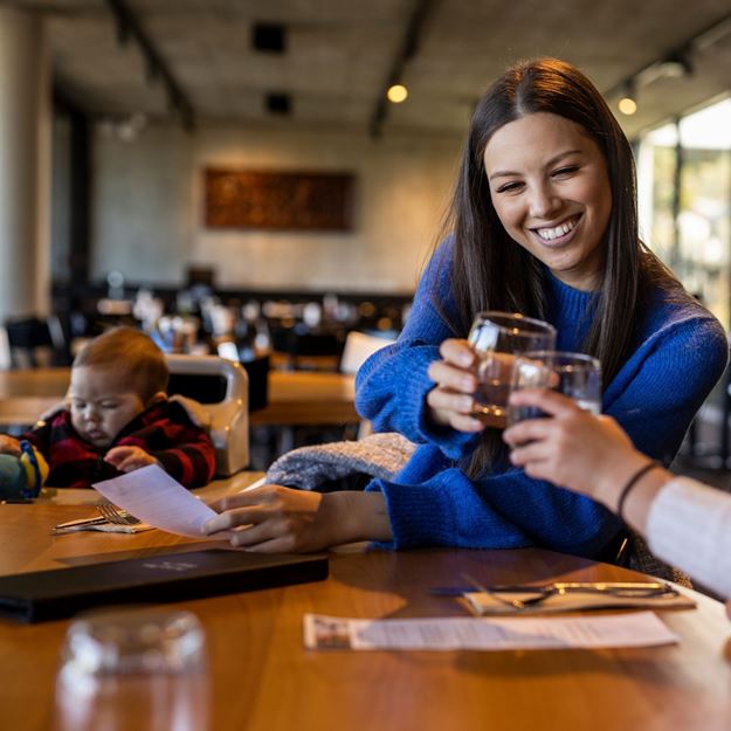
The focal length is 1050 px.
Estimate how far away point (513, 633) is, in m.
1.087
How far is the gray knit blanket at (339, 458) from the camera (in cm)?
171.7
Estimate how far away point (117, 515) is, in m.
1.558
